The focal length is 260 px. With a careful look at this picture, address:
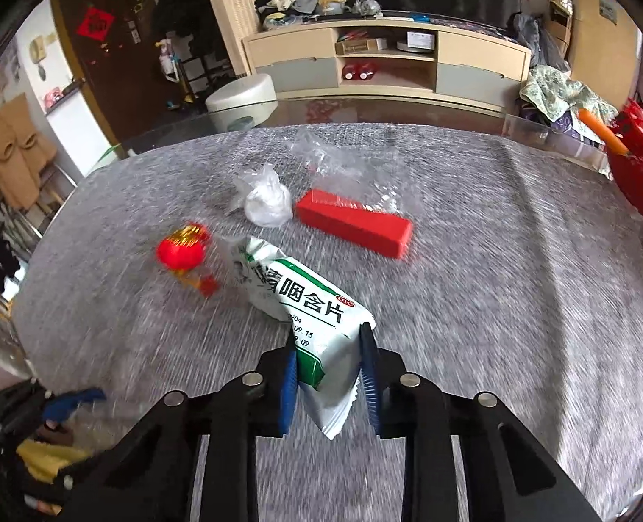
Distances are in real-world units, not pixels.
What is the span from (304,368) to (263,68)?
153.2cm

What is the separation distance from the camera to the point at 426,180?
204mm

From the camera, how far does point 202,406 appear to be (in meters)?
0.07

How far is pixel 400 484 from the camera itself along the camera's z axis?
90mm

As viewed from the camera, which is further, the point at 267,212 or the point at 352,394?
the point at 267,212

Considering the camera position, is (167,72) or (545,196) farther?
(167,72)

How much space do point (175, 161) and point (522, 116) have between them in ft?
4.85

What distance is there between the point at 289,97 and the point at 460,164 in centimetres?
137.2

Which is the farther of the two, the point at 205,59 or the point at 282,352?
the point at 205,59

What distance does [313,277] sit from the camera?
4.64 inches

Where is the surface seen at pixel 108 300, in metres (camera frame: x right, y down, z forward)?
(-0.203, 0.036, 0.185)

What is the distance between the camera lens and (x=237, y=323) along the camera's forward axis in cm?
15.6

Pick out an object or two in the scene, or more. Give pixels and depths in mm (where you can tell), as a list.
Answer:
- crumpled white plastic wad [267,203]: 176 mm
- clear plastic bag [340,167]
- red box [353,222]: 164 mm

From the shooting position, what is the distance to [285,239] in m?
0.19

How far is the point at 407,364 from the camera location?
12.7 centimetres

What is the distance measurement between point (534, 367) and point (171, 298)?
0.25 metres

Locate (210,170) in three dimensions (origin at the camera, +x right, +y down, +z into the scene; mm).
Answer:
(-125, -102, 263)

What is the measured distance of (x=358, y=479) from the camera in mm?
96
